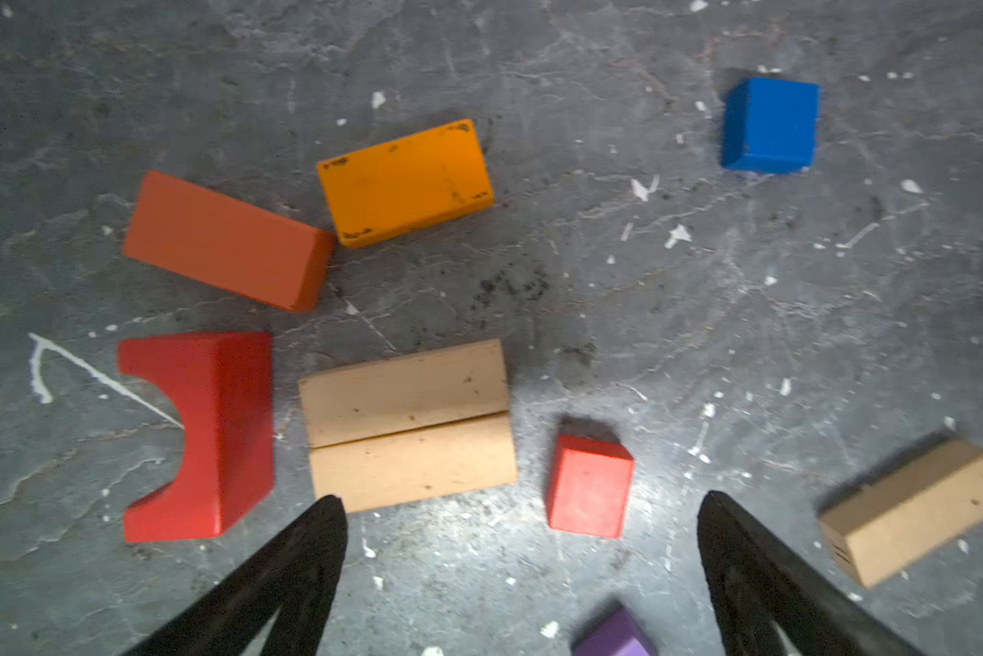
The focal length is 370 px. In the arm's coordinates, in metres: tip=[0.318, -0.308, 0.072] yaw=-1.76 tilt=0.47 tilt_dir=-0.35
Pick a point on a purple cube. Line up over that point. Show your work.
Purple cube: at (613, 634)
Going straight down, the gripper lands at: (509, 451)
Gap right in the image ≈ 0.043 m
Gap up in the image ≈ -0.075 m
Image right, in the arm's axes = (cos(yaw), sin(yaw)) = (cos(-1.76), sin(-1.76)) = (-0.188, -0.982)
Image up, in the arm's axes = (-sin(yaw), cos(yaw)) = (0.982, -0.188)
Move = gap right × image right + gap up × image up = 0.043 × (-0.188, -0.982) + (-0.075) × (0.982, -0.188) = (-0.082, -0.028) m
Goal = tip + move = (0.318, -0.308) + (-0.082, -0.028) = (0.236, -0.336) m
Distance to move = √((-0.082)² + (-0.028)²) = 0.087 m
Already lined up (within 0.02 m)? 0.087 ≥ 0.02, so no
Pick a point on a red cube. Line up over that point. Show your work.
Red cube: at (591, 476)
Going straight down, the gripper lands at: (509, 451)
Gap right in the image ≈ 0.031 m
Gap up in the image ≈ -0.009 m
Image right, in the arm's axes = (cos(yaw), sin(yaw)) = (cos(-1.76), sin(-1.76)) = (-0.188, -0.982)
Image up, in the arm's axes = (-sin(yaw), cos(yaw)) = (0.982, -0.188)
Move = gap right × image right + gap up × image up = 0.031 × (-0.188, -0.982) + (-0.009) × (0.982, -0.188) = (-0.015, -0.029) m
Goal = tip + move = (0.318, -0.308) + (-0.015, -0.029) = (0.303, -0.337) m
Distance to move = √((-0.015)² + (-0.029)²) = 0.033 m
Already lined up (within 0.02 m)? 0.033 ≥ 0.02, so no
